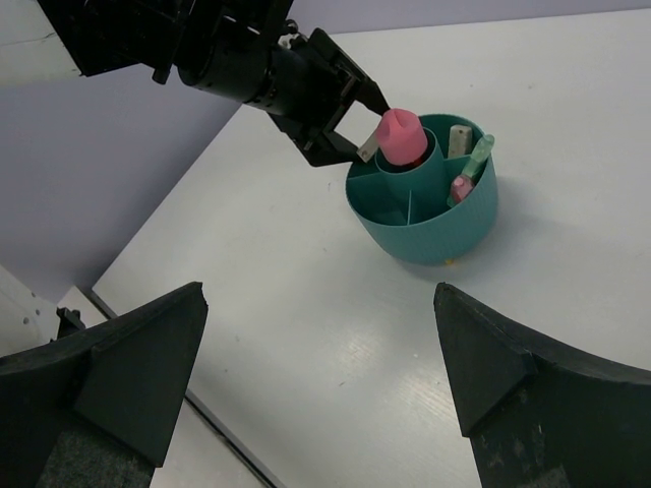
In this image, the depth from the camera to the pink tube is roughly 34.5 cm.
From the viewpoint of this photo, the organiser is 36.5 cm away.
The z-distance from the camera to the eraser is 40.5 cm.
